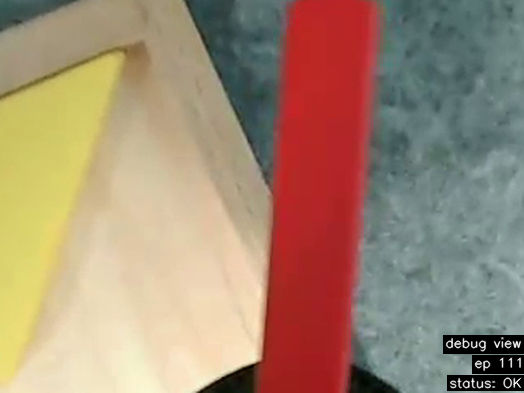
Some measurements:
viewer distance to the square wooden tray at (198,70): 14 centimeters
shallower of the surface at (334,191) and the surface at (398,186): The surface at (334,191)
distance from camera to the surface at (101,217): 15 centimeters
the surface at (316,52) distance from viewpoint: 9 centimeters
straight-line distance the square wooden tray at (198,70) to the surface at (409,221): 5 centimeters
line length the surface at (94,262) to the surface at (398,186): 7 centimeters
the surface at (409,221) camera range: 16 centimeters
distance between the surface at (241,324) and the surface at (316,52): 8 centimeters
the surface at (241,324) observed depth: 16 centimeters
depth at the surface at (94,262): 15 centimeters
